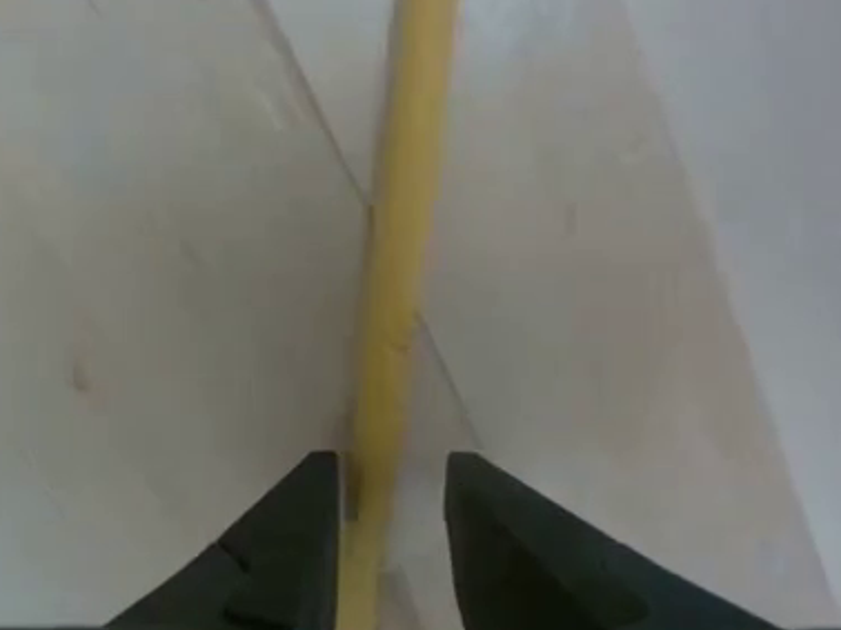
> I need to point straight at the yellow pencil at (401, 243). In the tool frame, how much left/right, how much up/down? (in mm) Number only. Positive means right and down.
[1, -35]
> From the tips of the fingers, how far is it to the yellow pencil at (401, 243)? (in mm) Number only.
35
